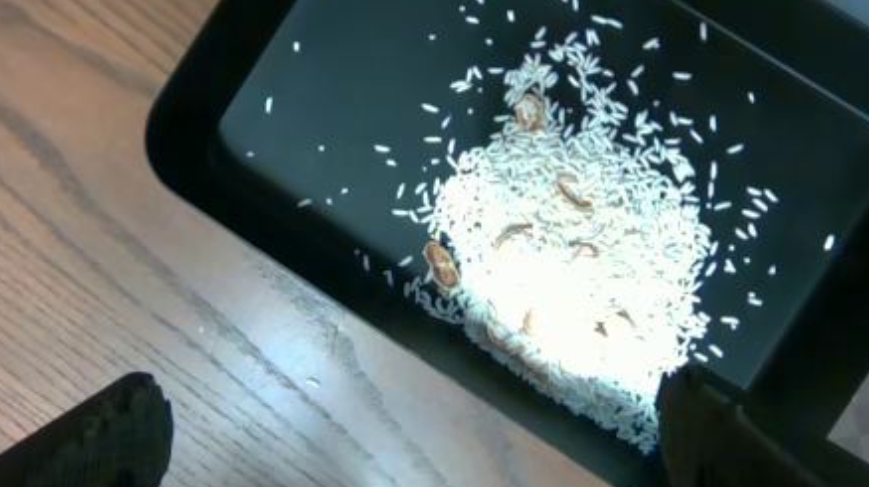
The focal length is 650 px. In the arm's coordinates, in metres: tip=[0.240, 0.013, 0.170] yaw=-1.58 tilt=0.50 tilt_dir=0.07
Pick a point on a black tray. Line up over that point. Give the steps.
Black tray: pixel (860, 104)
Spot straight below the gripper: (422, 274)
Error right in the picture ≈ 0.177 m
Error up in the picture ≈ 0.073 m
Picture right, in the arm's axes = (cos(yaw), sin(yaw)) = (cos(-1.58), sin(-1.58)) = (-0.009, -1.000)
Picture up, in the arm's axes = (-sin(yaw), cos(yaw)) = (1.000, -0.009)
Move = error right × picture right + error up × picture up = 0.177 × (-0.009, -1.000) + 0.073 × (1.000, -0.009) = (0.071, -0.178) m
New position = tip + move = (0.240, 0.013) + (0.071, -0.178) = (0.311, -0.165) m
Distance to move = √(0.071² + (-0.178)²) = 0.192 m
Lined up already (within 0.02 m)? 0.192 ≥ 0.02, so no
